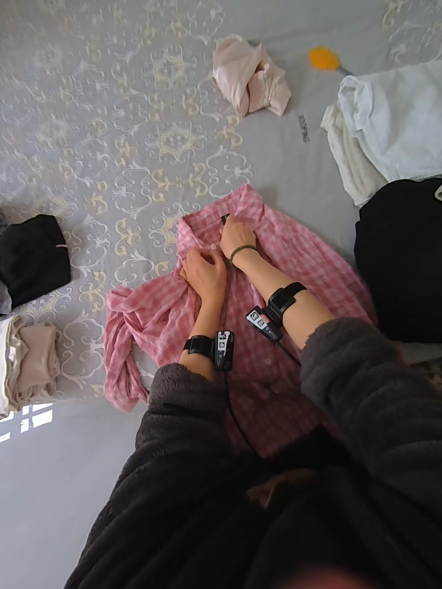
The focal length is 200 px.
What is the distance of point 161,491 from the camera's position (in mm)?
222

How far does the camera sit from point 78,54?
65.5cm

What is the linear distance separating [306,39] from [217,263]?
0.73 m

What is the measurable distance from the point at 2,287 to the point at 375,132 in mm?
918

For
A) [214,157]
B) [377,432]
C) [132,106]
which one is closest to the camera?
[377,432]

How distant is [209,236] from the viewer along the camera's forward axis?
511 millimetres

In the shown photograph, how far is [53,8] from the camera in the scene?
2.344 feet

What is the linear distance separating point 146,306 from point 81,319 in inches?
8.08

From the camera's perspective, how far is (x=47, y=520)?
3.290 feet

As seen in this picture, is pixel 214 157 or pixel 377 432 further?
pixel 214 157

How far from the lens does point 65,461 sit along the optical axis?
3.664 ft

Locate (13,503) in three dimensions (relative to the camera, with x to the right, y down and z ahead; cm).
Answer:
(-105.9, 106.9, 104.5)

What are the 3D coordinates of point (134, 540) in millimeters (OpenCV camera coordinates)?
(-81, 231, 193)

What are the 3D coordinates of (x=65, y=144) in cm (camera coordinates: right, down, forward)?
(-47.5, -46.1, 62.7)

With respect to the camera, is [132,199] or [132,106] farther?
[132,106]

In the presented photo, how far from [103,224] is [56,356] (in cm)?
35.6

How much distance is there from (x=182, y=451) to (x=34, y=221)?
66.4 centimetres

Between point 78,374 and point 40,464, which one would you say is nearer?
point 78,374

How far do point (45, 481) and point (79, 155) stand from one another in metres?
1.55

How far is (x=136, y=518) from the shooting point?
20.6 centimetres

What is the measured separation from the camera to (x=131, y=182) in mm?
571

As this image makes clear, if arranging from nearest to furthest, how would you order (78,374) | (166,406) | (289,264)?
(166,406), (289,264), (78,374)

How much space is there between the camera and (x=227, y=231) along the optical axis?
17.88 inches
